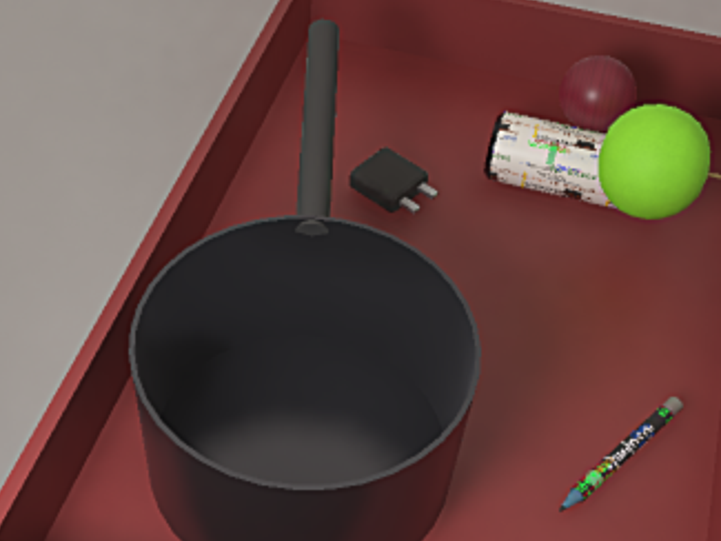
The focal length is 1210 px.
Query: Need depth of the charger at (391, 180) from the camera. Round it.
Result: 36 inches.
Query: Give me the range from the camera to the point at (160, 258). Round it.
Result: 32 inches.
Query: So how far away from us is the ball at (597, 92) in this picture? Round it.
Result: 36 inches.
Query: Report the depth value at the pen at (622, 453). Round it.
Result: 31 inches.
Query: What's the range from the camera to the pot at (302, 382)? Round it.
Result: 32 inches.
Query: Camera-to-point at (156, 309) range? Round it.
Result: 28 inches.
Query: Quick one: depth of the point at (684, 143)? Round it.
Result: 33 inches.
